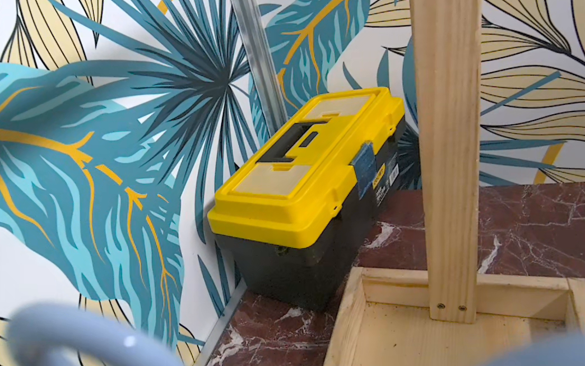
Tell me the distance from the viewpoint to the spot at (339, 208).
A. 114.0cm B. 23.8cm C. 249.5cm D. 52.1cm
D
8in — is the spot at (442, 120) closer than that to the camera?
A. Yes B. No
B
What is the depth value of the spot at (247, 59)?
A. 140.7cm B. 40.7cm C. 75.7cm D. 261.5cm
C
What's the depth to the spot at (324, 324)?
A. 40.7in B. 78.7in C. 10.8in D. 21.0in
D
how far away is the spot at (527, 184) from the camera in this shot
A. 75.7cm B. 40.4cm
A
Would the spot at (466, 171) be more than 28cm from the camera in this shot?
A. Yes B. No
A
